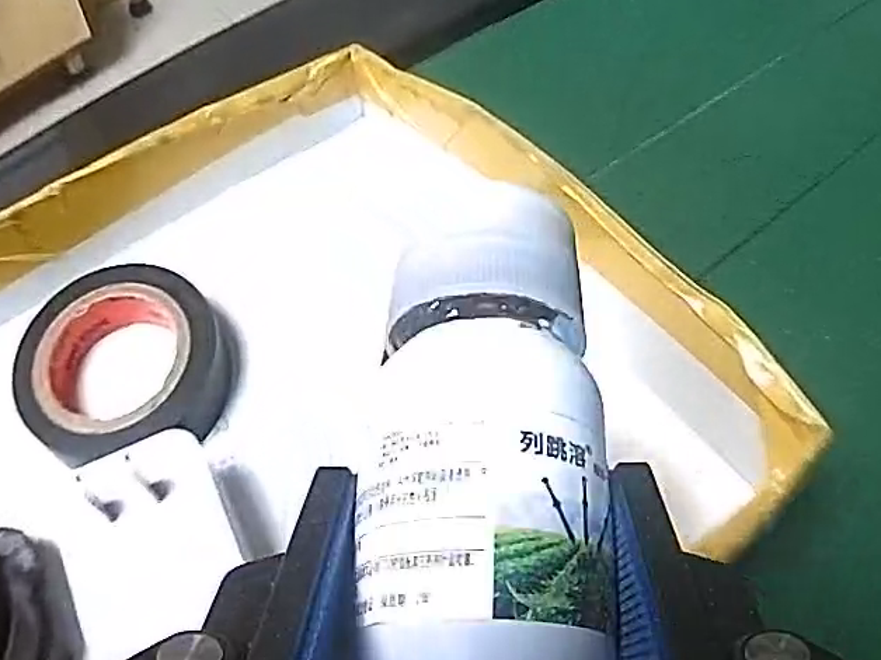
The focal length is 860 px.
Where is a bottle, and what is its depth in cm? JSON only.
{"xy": [483, 544], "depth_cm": 9.4}
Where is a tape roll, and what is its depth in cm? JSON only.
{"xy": [117, 297], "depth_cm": 22.5}
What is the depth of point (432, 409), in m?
0.11
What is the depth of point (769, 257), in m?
0.24
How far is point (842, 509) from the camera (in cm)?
19.4
